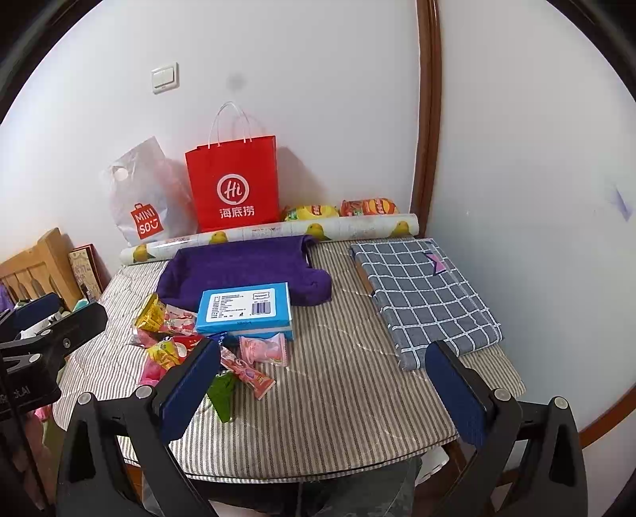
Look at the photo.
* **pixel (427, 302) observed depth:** 44 cm
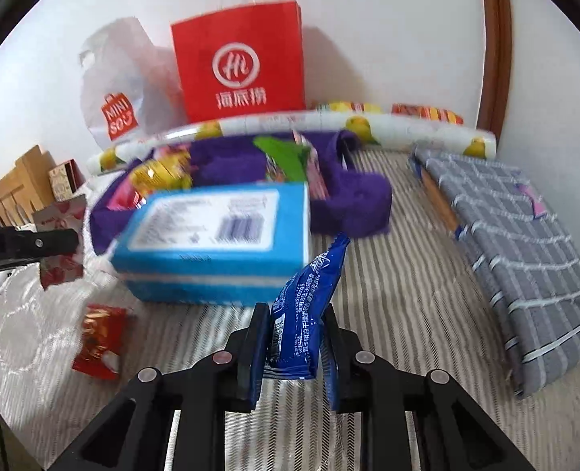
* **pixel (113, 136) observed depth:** 40 cm
